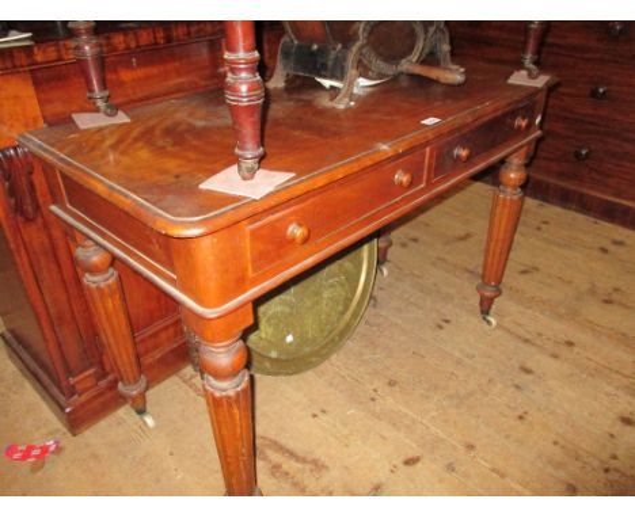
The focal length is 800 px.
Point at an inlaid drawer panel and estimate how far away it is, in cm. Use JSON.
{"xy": [331, 209], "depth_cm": 140.2}
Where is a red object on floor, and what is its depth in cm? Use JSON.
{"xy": [30, 450], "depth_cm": 180.8}
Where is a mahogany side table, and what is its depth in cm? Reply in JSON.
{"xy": [280, 225], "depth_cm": 132.3}
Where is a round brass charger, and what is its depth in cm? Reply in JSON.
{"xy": [312, 312], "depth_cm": 203.4}
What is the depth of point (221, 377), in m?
1.377
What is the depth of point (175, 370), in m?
2.047
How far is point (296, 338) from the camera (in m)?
1.993
